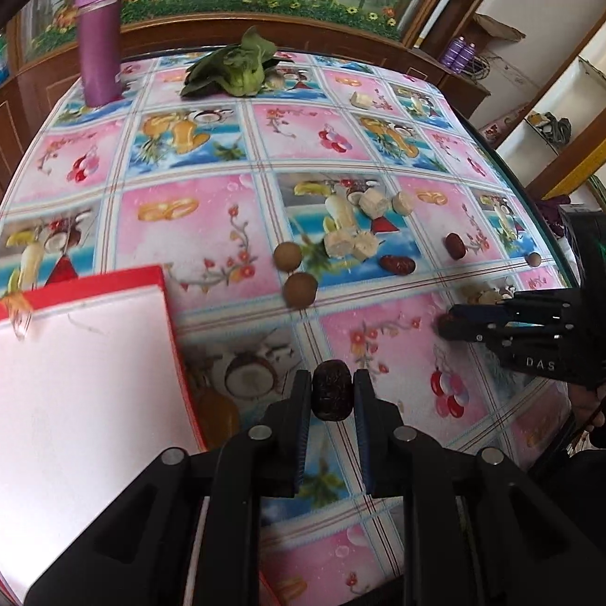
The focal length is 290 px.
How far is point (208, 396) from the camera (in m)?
0.160
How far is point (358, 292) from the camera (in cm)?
22.7
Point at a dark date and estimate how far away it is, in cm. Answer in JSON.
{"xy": [332, 389], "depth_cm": 10.9}
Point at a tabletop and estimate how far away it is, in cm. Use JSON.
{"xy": [203, 224], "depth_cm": 20.7}
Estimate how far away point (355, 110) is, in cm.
36.4
